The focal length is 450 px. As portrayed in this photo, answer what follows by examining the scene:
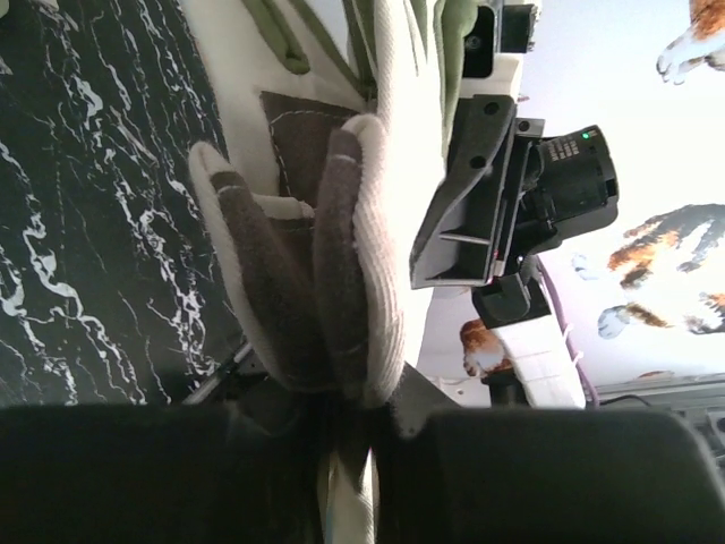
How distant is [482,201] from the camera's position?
235 millimetres

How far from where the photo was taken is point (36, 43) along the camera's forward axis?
42.8cm

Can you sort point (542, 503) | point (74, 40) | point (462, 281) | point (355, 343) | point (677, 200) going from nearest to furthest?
point (542, 503) → point (355, 343) → point (462, 281) → point (74, 40) → point (677, 200)

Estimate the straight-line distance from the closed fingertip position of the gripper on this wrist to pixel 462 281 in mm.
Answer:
97

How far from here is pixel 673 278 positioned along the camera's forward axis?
2.218 ft

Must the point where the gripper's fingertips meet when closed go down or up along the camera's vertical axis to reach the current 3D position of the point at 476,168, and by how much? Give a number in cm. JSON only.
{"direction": "up", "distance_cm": 7.3}

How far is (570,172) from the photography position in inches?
11.44

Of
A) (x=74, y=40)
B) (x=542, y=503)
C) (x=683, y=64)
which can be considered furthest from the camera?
(x=683, y=64)

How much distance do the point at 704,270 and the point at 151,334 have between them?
30.47 inches

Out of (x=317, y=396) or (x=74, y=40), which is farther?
(x=74, y=40)

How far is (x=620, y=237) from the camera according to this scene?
2.231ft

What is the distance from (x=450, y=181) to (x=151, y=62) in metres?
0.536

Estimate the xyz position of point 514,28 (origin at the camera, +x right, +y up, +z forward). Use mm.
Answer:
(86, 131, 234)

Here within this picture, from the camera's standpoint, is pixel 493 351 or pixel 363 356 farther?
pixel 493 351

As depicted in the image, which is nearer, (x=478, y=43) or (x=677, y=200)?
(x=478, y=43)

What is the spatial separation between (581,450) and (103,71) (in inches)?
23.94

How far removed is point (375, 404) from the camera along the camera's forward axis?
0.266 ft

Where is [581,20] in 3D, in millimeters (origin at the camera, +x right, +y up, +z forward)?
(316, 353, 608)

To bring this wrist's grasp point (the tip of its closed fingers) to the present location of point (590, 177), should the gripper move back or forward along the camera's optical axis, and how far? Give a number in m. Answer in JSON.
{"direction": "forward", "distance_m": 0.138}

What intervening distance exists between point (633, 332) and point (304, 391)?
790 mm

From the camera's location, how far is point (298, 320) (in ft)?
0.285

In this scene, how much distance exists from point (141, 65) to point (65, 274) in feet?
1.009

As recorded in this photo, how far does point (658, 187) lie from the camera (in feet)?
2.115

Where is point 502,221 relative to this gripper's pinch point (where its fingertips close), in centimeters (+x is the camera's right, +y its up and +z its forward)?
(8.1, 4.8, 9.0)

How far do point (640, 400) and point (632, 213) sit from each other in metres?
0.307

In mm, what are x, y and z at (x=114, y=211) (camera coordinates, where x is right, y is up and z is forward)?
(-257, 70, 475)

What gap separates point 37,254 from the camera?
38.7cm
